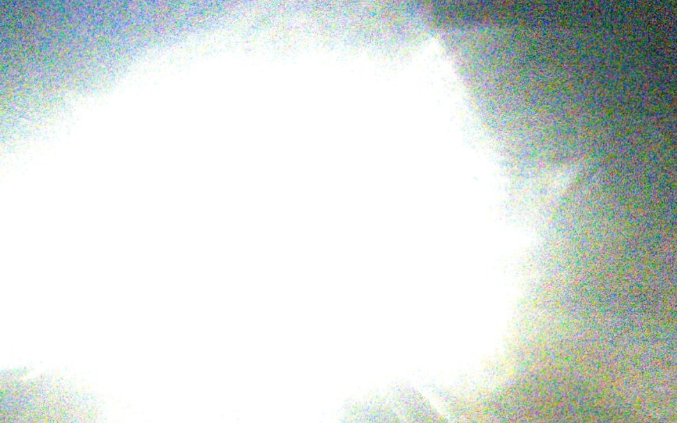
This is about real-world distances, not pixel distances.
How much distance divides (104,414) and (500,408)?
3.26m

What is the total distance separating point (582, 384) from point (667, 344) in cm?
320

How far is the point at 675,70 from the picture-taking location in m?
36.1

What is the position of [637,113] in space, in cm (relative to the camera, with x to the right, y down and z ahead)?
(556, -180, 4468)

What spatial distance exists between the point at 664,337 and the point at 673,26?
56.8ft

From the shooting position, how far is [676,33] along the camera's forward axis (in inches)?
1519

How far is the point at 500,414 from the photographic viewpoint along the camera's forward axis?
17.7 metres

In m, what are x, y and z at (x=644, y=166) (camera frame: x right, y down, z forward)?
(5.37, -0.77, 42.24)

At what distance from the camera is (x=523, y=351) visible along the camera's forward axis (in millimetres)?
26240

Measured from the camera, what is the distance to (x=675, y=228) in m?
37.3

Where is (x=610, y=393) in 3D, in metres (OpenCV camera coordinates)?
(2.25, 1.50, 19.84)

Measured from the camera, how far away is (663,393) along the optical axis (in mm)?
18484

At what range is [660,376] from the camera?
19876 millimetres

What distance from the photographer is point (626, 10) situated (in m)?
39.4

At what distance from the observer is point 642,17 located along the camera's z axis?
39712 mm
